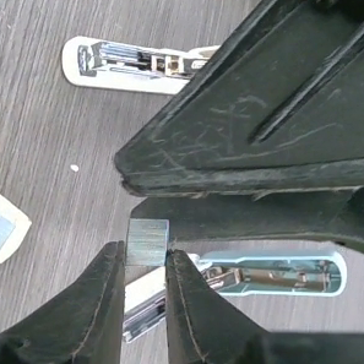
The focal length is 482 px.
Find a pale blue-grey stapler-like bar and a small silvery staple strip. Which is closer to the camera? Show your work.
Pale blue-grey stapler-like bar: at (279, 274), depth ≈ 32.7 cm
Small silvery staple strip: at (148, 237), depth ≈ 14.7 cm
Comparison: 14.7 < 32.7
Answer: small silvery staple strip
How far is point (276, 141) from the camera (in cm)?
12.2
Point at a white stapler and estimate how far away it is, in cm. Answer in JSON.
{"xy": [138, 63], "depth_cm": 31.1}
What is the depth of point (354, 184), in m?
0.120
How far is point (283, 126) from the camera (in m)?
0.124
